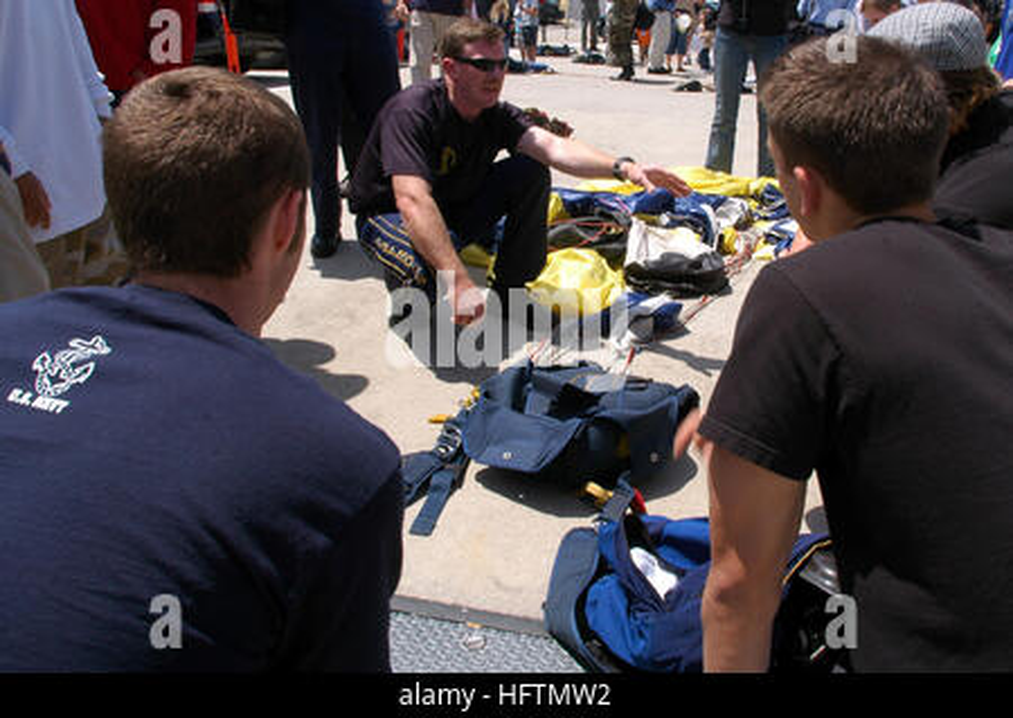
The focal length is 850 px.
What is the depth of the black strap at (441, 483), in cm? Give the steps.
Edge pixels: (458, 415), (413, 535)
True span ≈ 41.4 cm
Apparent span = √((458 − 413)² + (535 − 415)²) = 128 px
Depth = focal length × true span / apparent span = 850 × 41.4 / 128 = 274.9 cm
